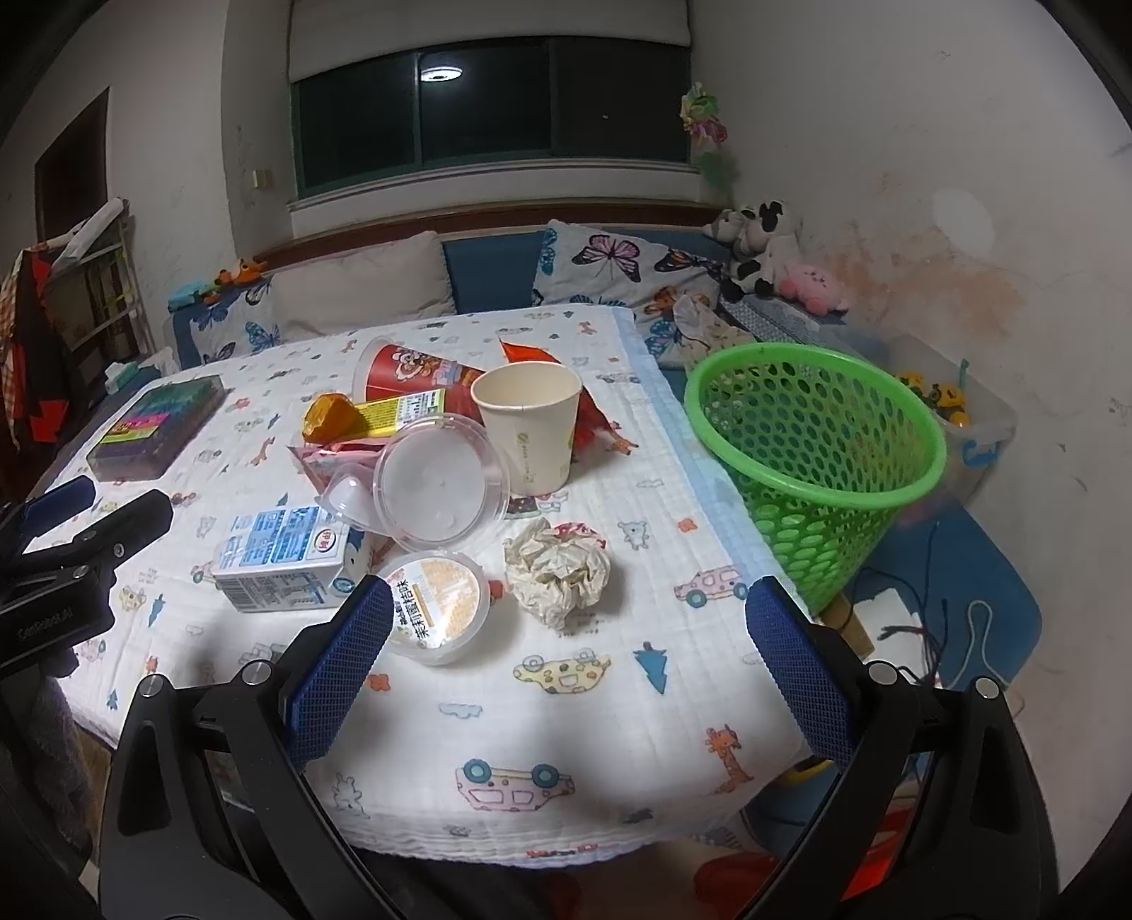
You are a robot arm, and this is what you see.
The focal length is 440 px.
[INFO] crumpled paper ball pixel: (x=557, y=572)
[INFO] blue-and-white milk carton pixel: (x=284, y=558)
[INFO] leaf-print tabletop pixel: Not found.
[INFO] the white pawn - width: Not found.
